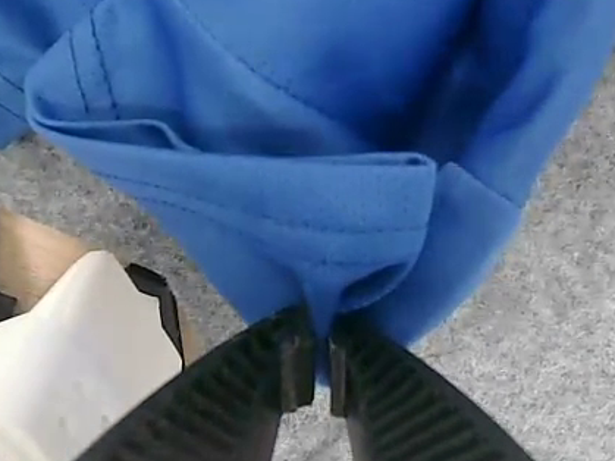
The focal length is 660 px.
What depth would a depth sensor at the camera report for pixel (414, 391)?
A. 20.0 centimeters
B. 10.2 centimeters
B. 10.2 centimeters
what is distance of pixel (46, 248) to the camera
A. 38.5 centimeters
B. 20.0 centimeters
B. 20.0 centimeters
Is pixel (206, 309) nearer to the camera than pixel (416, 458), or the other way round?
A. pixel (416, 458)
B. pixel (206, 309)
A. pixel (416, 458)
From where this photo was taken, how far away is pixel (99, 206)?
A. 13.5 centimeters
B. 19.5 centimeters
B. 19.5 centimeters
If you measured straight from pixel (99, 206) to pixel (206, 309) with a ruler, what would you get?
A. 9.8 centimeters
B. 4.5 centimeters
B. 4.5 centimeters
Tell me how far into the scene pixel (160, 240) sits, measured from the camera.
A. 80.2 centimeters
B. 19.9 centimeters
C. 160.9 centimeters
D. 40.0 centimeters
B. 19.9 centimeters
